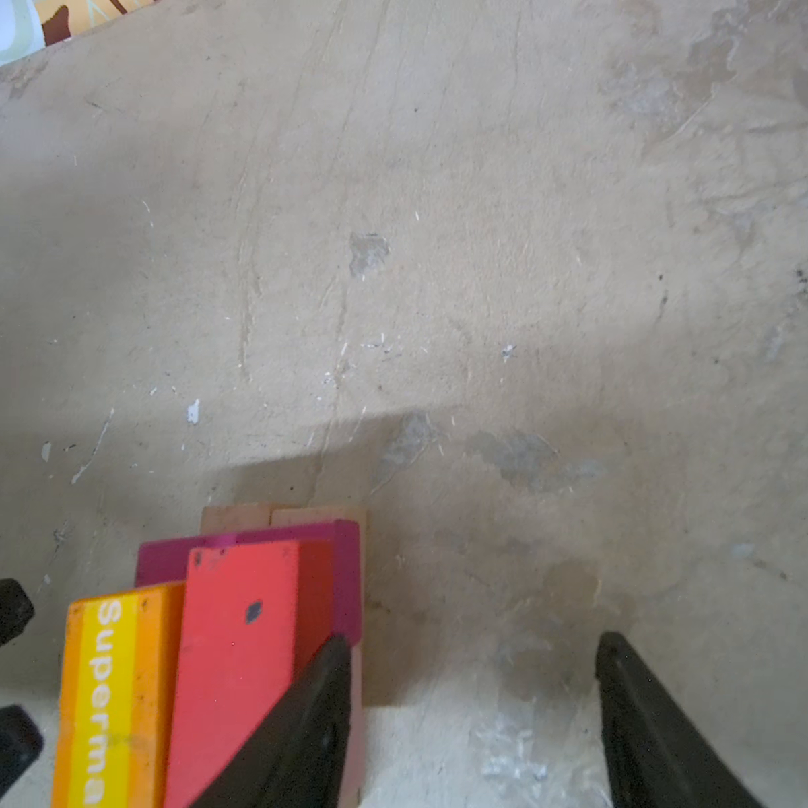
Along the gripper's own axes, the red block at (x=239, y=650) is offset from the fingertips by 0.048 m to the left, 0.000 m up and 0.002 m forward.
